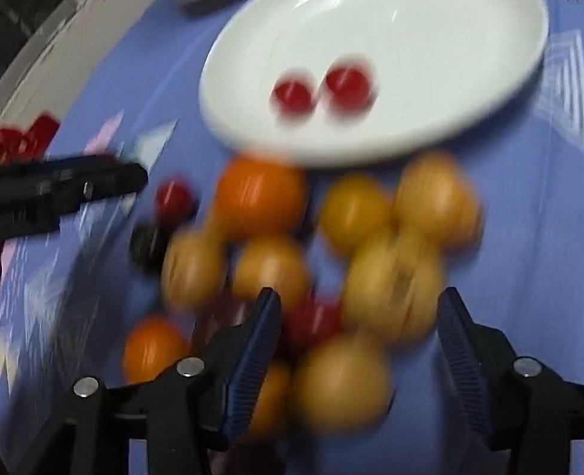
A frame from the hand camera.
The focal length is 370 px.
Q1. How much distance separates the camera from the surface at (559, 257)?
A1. 14.3 cm.

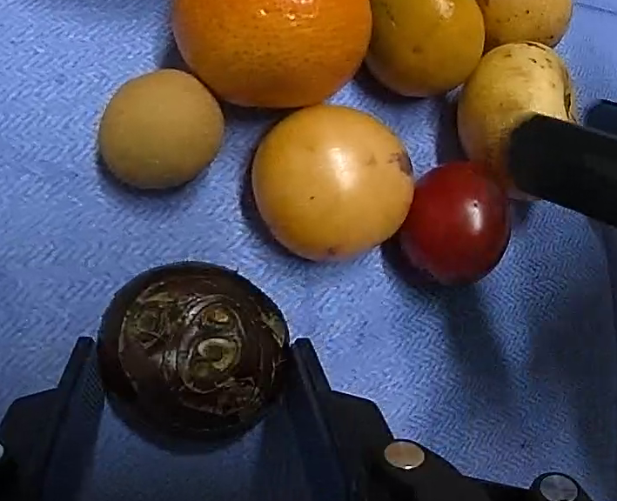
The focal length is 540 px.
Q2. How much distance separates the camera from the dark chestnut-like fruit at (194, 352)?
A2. 10.7 cm.

